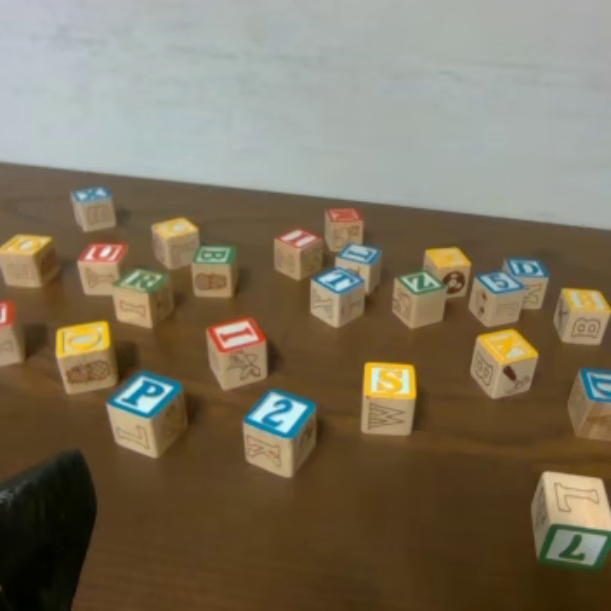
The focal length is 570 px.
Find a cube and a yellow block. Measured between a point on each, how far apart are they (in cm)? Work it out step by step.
Cube: at (573, 518), depth ≈ 25.6 cm
Yellow block: at (84, 339), depth ≈ 33.9 cm
Gap across the image ≈ 27.7 cm
Depth gap = 33.9 - 25.6 = 8.3 cm
Straight-line distance = √(gap across the image² + depth gap²) = √(27.7² + 8.3²) = 28.9 cm
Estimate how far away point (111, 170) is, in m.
0.65
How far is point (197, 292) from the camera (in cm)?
44.0
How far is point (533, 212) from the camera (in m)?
0.61
